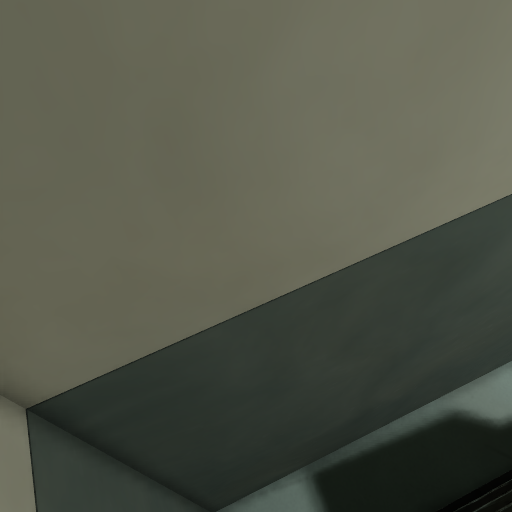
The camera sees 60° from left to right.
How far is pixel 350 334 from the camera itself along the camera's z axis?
784 mm

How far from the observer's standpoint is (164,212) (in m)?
0.392

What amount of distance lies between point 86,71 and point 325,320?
0.520 metres

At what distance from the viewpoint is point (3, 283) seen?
37.7 centimetres

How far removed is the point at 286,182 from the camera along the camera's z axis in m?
0.428

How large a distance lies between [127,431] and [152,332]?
0.270 meters

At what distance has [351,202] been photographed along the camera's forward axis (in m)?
0.496

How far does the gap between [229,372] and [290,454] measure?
729 mm

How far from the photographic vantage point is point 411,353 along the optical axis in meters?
1.029

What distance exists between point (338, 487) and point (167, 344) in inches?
46.51

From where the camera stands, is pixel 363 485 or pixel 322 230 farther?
pixel 363 485

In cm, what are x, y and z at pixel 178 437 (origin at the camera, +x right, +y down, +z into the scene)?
(-14.3, 33.6, 81.4)

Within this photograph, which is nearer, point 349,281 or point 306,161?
point 306,161

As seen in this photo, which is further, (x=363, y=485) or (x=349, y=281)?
(x=363, y=485)

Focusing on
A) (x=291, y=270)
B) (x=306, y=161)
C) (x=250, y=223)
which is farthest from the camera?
(x=291, y=270)

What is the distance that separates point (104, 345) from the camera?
0.505m

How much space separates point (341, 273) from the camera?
60.5cm

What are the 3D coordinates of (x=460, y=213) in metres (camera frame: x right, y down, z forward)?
(0.289, -0.060, 0.621)

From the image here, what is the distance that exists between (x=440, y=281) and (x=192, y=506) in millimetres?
921

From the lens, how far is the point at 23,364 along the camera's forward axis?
47.0 centimetres

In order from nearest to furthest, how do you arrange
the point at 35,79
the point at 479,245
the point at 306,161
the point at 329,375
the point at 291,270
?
1. the point at 35,79
2. the point at 306,161
3. the point at 291,270
4. the point at 479,245
5. the point at 329,375

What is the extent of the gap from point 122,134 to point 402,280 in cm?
52.4

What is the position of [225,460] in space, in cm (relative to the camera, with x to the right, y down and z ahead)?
(-7.3, 49.1, 105.5)
